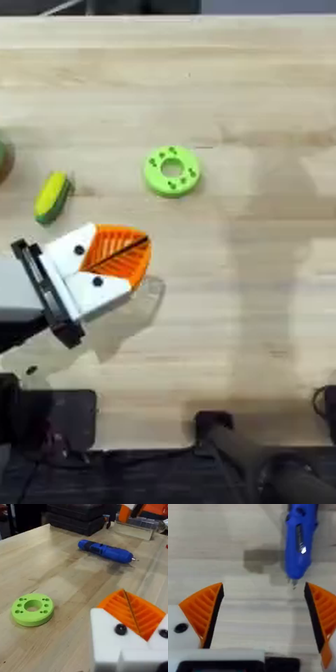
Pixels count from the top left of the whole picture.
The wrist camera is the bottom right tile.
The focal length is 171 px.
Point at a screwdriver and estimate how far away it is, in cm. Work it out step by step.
Position in the image: (300, 536)
Opposite edges: (285, 545), (311, 545)
Size in pixels = 311 − 285 = 26 px
Physical size ≈ 4.6 cm
Depth = focal length × physical size ÷ size in pixels = 171 × 4.6 ÷ 26 = 30.3 cm
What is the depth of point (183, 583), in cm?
37.5
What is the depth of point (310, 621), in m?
0.383
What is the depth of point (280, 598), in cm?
37.1
